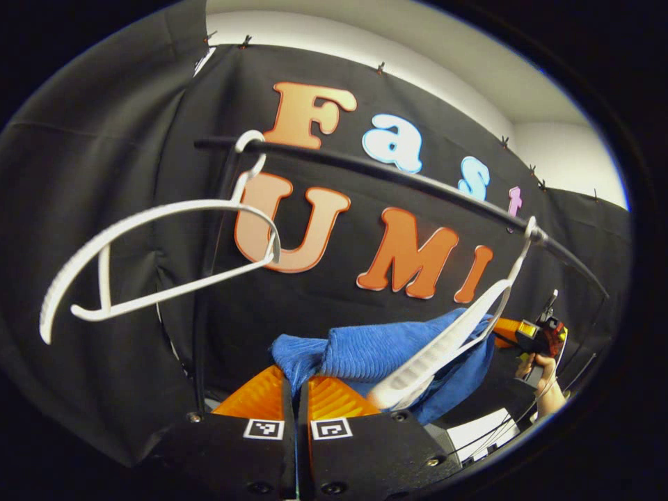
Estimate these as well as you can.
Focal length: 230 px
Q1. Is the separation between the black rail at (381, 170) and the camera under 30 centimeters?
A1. yes

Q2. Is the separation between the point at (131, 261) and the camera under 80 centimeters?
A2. yes

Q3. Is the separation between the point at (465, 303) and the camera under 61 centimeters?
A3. no

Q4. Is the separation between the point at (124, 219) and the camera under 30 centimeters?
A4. no

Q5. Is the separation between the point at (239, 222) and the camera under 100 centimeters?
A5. yes

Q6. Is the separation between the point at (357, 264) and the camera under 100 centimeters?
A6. yes

